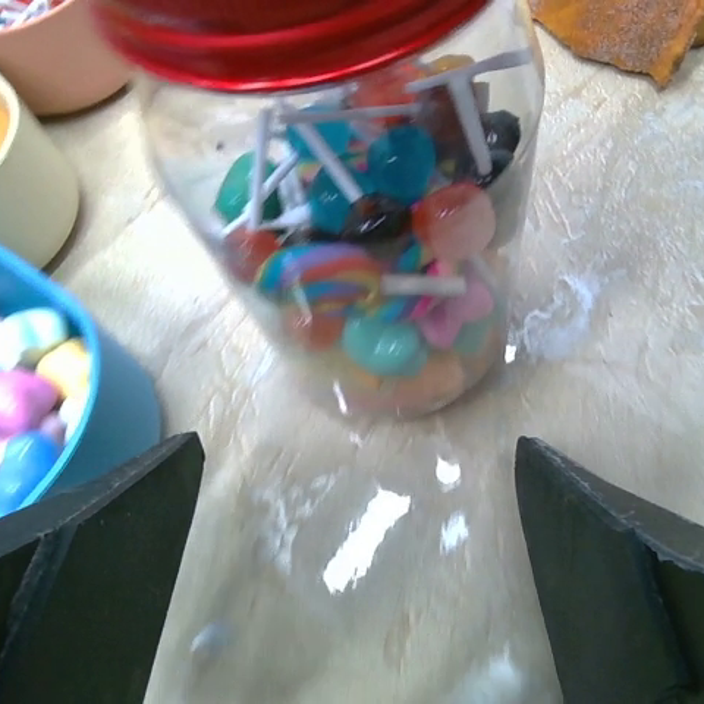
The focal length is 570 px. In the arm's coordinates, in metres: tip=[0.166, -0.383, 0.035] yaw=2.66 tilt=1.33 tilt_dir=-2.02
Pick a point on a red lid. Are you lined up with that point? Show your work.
Red lid: pixel (222, 44)
Spot straight below the gripper: (370, 472)
Gap right in the picture ≈ 0.003 m
Gap up in the picture ≈ 0.014 m
Picture right, in the arm's axes = (cos(yaw), sin(yaw)) = (cos(2.66), sin(2.66)) = (-0.886, 0.463)
Picture up, in the arm's axes = (-sin(yaw), cos(yaw)) = (-0.463, -0.886)
Move = gap right × picture right + gap up × picture up = 0.003 × (-0.886, 0.463) + 0.014 × (-0.463, -0.886) = (-0.009, -0.011) m
Goal = tip + move = (0.166, -0.383) + (-0.009, -0.011) = (0.157, -0.394) m
Length of the move = √((-0.009)² + (-0.011)²) = 0.014 m
Lined up (within 0.02 m)? 0.014 < 0.02, so yes
